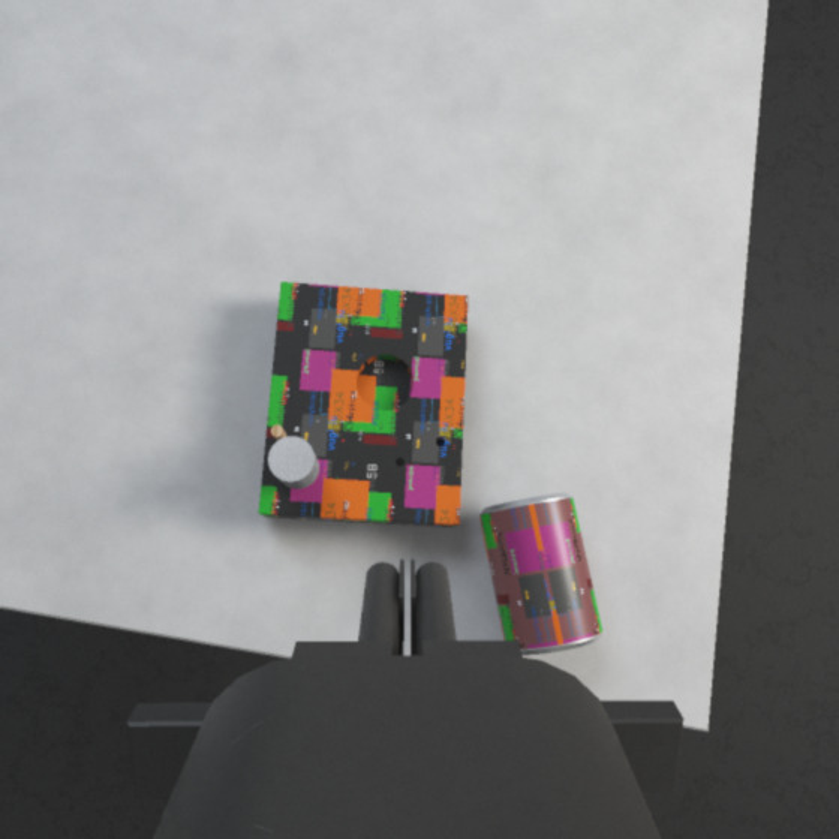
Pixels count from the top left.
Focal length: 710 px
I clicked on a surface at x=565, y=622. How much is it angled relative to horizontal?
4 deg
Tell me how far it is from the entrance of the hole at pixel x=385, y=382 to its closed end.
13 millimeters
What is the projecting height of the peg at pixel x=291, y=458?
49 millimeters
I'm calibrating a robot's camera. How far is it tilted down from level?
78 deg
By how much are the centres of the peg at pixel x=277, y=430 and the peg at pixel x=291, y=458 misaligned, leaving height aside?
29 millimeters
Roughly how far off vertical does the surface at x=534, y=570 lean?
71 deg
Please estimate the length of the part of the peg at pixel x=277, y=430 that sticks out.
21 millimeters
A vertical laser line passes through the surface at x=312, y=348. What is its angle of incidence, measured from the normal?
0 deg
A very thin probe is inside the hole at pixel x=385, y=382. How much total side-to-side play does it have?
46 millimeters
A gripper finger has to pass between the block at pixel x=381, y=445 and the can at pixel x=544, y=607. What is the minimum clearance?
16 millimeters
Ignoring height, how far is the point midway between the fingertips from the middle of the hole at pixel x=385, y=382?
149 millimeters
